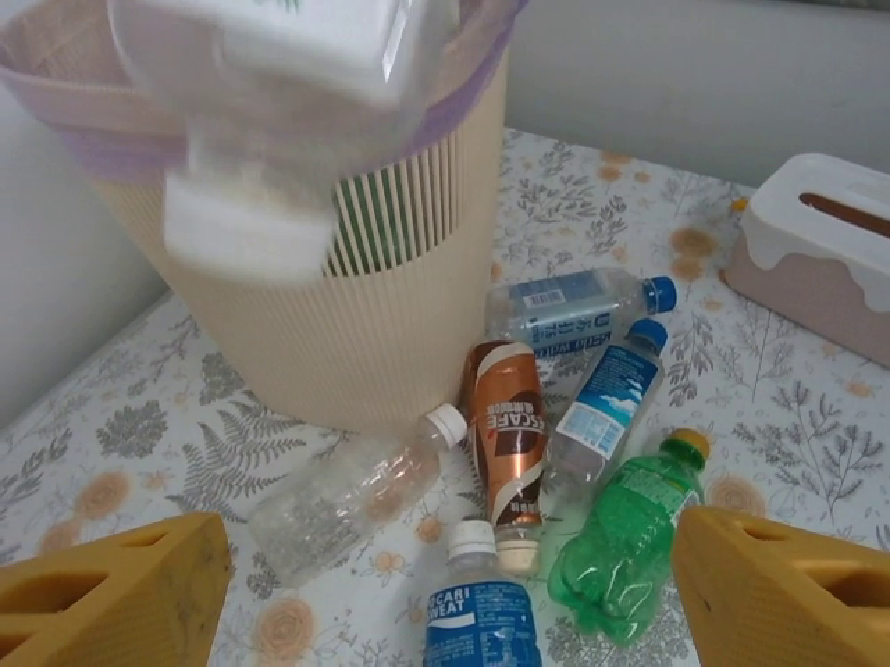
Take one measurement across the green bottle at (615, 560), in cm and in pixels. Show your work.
True size ≈ 13.0 cm
Edges: (588, 631), (659, 448)
Size in pixels = √((659 - 588)² + (631 - 448)²) = 196 px
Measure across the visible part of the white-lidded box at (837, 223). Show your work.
True size ≈ 15.0 cm
Edges: (804, 326), (856, 166)
Size in pixels = √((856 - 804)² + (326 - 166)²) = 168 px
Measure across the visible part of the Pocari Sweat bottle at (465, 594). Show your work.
True size ≈ 5.5 cm
Edges: (433, 594), (527, 594)
Size in pixels = 527 - 433 = 94 px
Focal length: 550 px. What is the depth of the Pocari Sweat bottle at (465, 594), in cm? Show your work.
Depth = focal length · true size / size in pixels = 550 · 5.5 / 94 = 32.2 cm
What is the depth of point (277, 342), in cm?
35.3
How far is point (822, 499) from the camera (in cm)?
38.6
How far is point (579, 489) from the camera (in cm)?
37.8
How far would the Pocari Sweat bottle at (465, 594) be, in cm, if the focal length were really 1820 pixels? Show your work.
Depth = focal length · true size / size in pixels = 1820 · 5.5 / 94 = 106.5 cm
